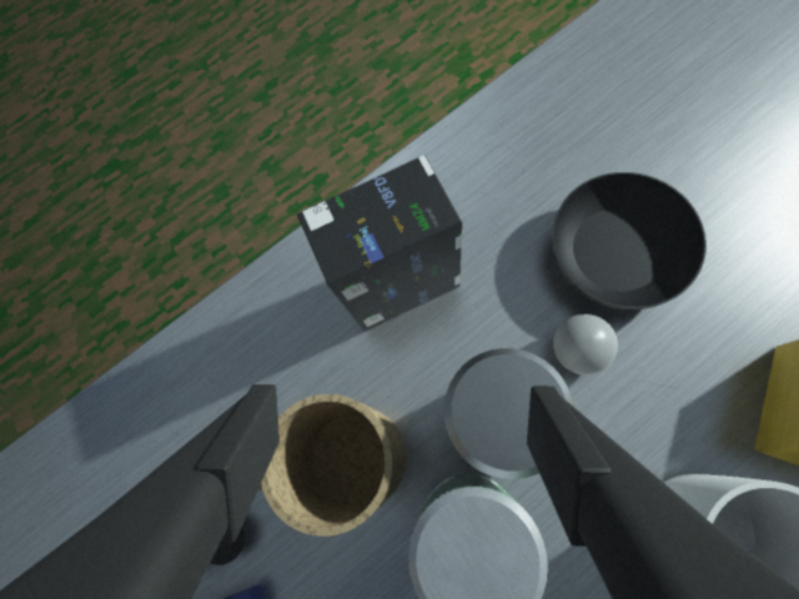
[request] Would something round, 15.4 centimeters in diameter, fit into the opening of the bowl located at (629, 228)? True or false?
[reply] false
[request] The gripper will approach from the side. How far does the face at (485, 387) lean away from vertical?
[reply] about 90 degrees
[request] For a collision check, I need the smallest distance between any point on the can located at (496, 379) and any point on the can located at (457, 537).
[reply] about 0.6 centimeters
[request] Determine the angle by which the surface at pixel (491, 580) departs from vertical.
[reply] about 90 degrees
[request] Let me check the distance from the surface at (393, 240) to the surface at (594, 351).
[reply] about 15.9 centimeters
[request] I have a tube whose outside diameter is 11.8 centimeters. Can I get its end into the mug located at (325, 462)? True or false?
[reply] false
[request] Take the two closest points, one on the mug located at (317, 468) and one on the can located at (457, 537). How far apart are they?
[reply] about 2.1 centimeters
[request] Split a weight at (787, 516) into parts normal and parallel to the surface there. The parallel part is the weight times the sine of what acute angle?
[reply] about 89 degrees
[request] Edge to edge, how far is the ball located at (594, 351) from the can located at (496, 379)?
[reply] about 3.0 centimeters
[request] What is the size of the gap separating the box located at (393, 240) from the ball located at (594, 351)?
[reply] about 8.0 centimeters
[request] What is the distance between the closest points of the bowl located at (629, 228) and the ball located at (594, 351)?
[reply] about 1.1 centimeters
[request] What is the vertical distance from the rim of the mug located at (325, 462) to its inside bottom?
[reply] about 9.5 centimeters
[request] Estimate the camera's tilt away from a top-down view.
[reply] about 17 degrees
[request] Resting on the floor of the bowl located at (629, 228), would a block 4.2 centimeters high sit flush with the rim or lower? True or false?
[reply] false
